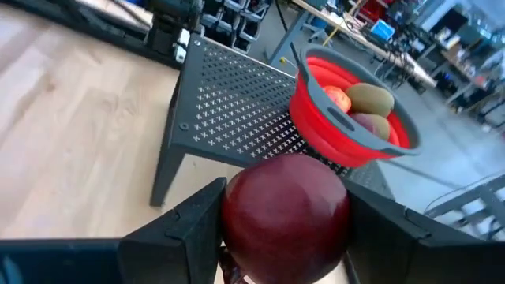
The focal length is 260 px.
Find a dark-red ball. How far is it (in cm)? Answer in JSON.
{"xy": [286, 209], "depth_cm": 7.5}
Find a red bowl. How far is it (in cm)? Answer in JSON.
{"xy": [348, 130], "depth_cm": 24.7}
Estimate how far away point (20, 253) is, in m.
0.04
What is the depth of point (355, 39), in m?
2.11
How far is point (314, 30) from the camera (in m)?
3.93
